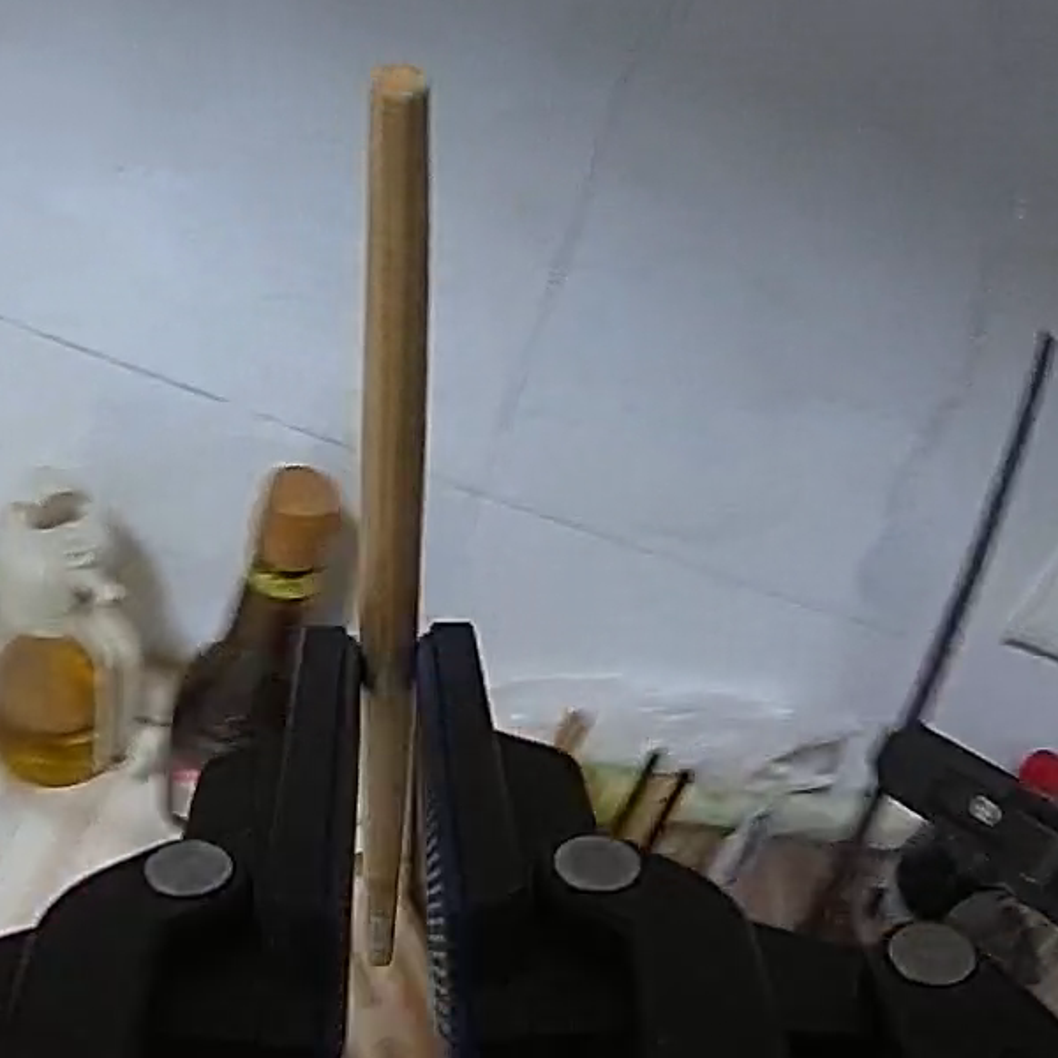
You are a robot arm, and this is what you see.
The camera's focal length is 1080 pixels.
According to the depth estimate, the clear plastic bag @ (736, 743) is 0.457 m from the camera.
